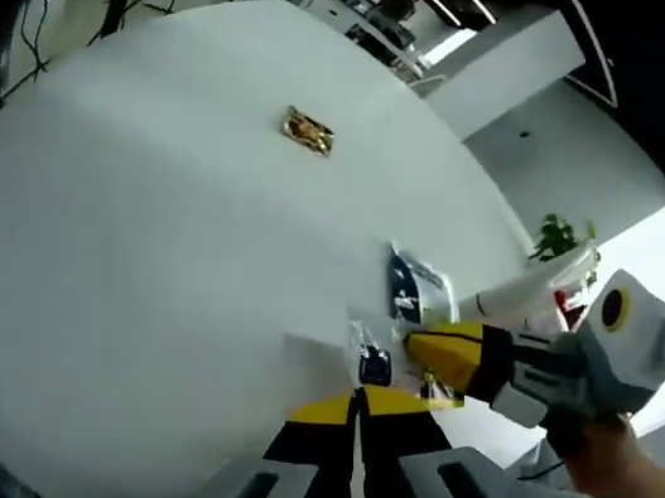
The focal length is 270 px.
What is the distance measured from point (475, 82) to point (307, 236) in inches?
114.91

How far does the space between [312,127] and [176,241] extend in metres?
0.205

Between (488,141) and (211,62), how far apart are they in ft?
12.188

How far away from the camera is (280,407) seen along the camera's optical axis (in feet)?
0.421

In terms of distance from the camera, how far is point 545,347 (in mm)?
126

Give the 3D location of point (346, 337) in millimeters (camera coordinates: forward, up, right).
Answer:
(180, -62, 9)

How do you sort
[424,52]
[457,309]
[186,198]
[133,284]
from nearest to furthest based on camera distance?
1. [133,284]
2. [186,198]
3. [457,309]
4. [424,52]

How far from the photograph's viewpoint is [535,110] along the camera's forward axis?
2.391 m

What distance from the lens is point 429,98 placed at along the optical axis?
2.340 m

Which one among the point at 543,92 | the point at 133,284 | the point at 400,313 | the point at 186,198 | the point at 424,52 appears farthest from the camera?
the point at 424,52

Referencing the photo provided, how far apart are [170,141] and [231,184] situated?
61 mm

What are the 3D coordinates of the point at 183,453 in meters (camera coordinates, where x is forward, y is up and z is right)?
(0.085, -0.096, -0.074)

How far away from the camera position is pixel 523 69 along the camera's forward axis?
174.5cm

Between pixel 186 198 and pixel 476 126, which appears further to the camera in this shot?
pixel 476 126

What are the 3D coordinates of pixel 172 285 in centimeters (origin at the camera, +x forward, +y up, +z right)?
(12.5, -1.8, -8.7)

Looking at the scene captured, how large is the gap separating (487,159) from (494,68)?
1294 mm

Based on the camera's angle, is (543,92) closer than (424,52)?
Yes

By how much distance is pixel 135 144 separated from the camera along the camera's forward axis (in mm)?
140

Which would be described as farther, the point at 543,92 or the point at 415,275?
the point at 543,92

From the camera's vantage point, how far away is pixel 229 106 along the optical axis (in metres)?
0.215

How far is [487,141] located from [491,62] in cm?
132.8

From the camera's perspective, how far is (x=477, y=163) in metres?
1.066

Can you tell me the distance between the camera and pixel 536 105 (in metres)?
2.381
